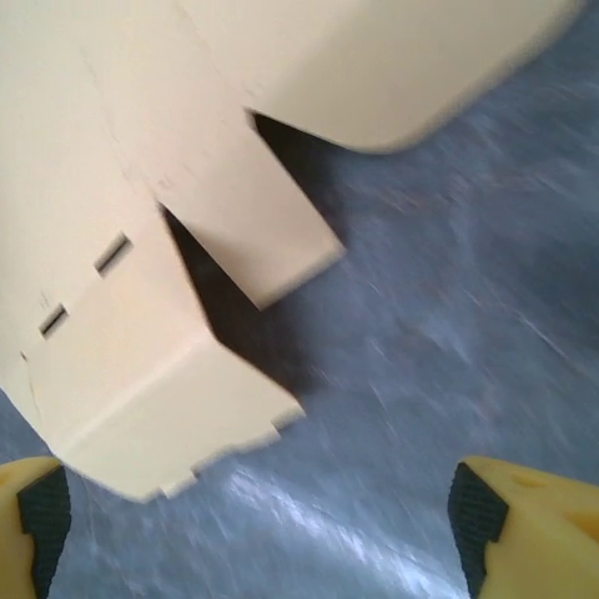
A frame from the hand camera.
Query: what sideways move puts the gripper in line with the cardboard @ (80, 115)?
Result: 6.4 cm left
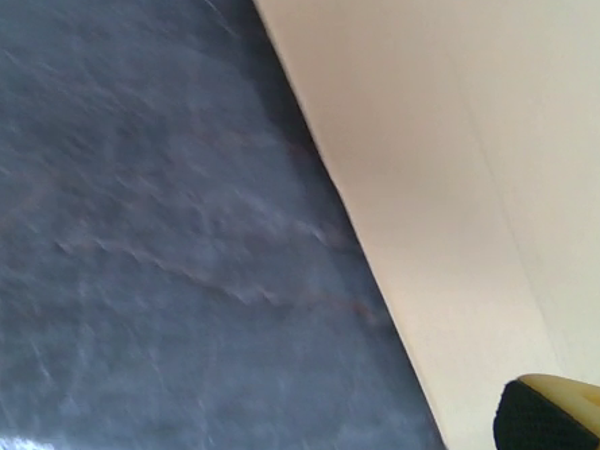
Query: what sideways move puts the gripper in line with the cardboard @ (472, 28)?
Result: 6.5 cm right
